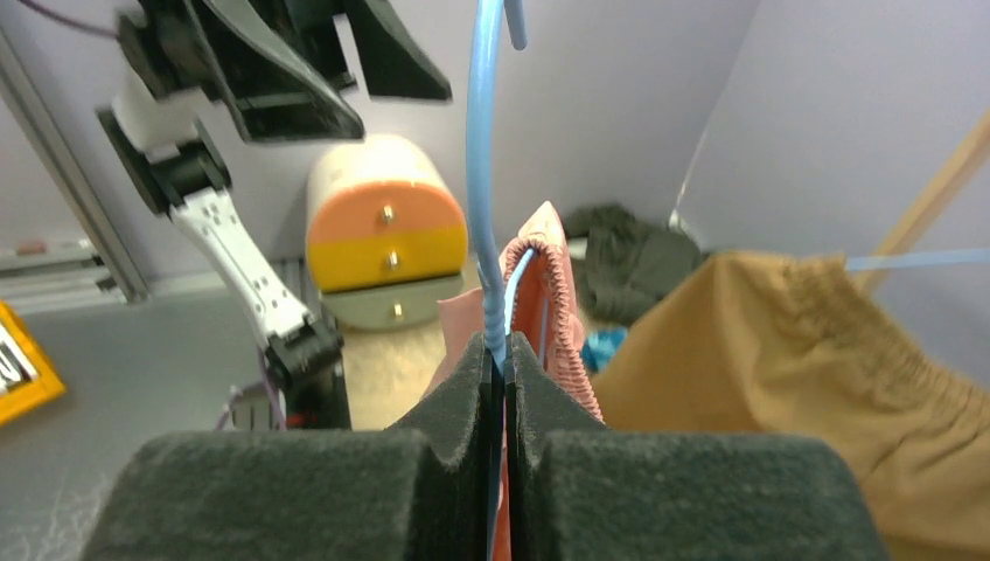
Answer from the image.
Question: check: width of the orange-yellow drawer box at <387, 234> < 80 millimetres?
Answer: No.

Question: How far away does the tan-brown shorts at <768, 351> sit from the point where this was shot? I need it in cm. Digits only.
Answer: 40.5

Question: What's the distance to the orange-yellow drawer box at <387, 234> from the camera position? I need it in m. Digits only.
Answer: 0.706

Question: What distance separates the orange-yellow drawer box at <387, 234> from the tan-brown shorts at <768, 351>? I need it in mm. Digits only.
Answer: 498

